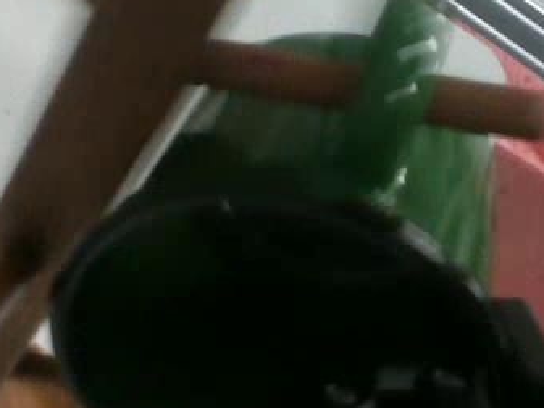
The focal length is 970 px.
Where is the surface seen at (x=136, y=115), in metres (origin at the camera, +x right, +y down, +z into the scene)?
(-0.026, -0.017, 0.188)

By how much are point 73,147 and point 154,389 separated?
5.2 centimetres

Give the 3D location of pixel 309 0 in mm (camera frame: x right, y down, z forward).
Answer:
(25, -135, 643)

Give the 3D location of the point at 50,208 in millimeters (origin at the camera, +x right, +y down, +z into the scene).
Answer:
(-49, 1, 218)

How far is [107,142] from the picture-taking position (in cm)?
19.7

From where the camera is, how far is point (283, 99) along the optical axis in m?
0.168

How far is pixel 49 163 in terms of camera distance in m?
0.209

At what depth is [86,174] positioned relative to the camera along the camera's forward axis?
0.206m

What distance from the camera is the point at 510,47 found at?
36.33 inches

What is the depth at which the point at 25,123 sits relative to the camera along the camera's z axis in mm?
495

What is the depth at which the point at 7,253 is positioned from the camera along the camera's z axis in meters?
0.233

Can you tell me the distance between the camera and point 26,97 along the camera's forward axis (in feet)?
1.650

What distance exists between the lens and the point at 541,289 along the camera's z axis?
48.91 inches

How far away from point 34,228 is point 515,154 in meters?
0.918
